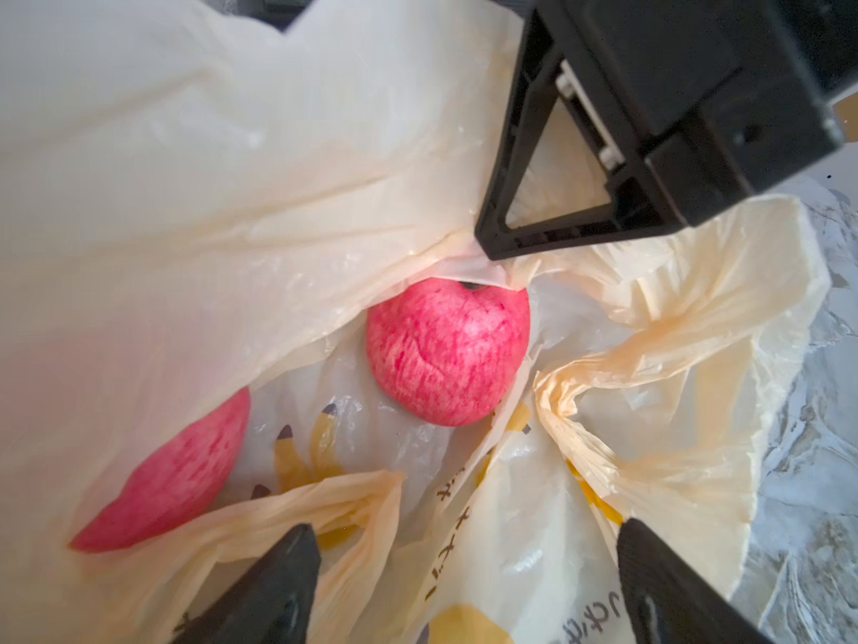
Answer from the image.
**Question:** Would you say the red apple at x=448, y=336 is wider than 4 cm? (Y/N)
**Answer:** Y

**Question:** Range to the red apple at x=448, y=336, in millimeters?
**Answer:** 134

